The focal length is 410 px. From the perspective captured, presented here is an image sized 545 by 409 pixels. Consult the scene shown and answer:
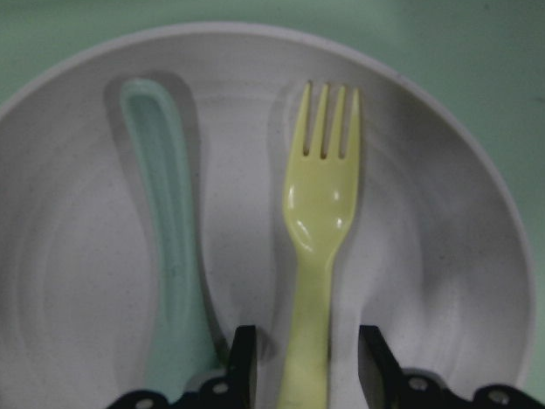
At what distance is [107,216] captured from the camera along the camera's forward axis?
0.141 metres

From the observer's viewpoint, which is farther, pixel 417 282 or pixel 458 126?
pixel 417 282

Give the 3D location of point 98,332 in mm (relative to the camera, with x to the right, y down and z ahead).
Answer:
(-64, 47, 150)

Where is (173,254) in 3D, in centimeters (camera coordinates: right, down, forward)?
(-3.5, 1.8, 14.3)

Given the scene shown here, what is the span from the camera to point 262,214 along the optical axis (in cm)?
14.5

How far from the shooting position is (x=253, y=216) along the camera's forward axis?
0.475ft

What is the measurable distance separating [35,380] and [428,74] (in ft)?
0.586

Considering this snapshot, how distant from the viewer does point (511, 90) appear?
14.2 centimetres

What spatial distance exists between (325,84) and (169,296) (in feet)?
0.301

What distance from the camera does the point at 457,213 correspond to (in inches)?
5.54

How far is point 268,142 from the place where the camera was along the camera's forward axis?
139mm

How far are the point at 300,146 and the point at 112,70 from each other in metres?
0.062

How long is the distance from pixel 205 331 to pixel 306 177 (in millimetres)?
68

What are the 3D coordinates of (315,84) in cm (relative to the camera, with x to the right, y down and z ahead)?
(1.4, -3.9, 13.1)

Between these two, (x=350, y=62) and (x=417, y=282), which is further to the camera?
(x=417, y=282)

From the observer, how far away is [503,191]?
145 millimetres

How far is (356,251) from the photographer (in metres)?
0.149

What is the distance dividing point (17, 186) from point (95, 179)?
2.3 centimetres

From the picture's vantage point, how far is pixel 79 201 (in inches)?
5.46

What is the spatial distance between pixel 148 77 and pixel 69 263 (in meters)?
0.071

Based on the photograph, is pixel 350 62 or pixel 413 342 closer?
pixel 350 62
